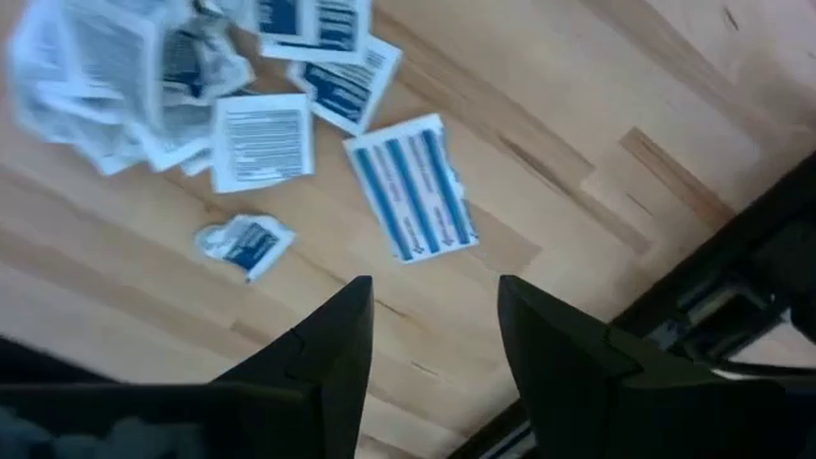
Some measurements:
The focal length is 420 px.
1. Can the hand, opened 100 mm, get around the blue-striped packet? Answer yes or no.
yes
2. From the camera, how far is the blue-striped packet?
roughly 244 mm
